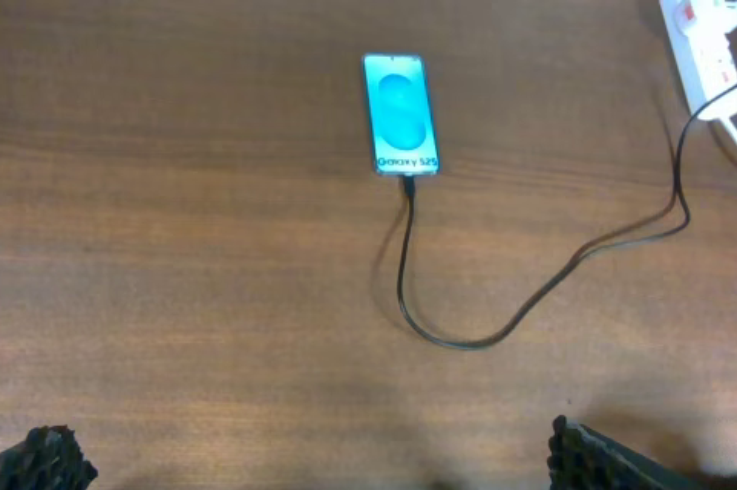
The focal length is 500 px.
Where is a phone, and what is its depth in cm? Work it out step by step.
Pixel: (403, 135)
Edge pixels: (370, 117), (430, 110)
Size in the image = sqrt((430 - 370)^2 + (117 - 110)^2) = 60 px
True size ≈ 6.8 cm
Distance = focal length * true size / size in the image = 500 * 6.8 / 60 = 56.7 cm
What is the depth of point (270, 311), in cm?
45.4
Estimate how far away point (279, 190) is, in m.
0.490
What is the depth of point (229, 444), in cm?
41.6
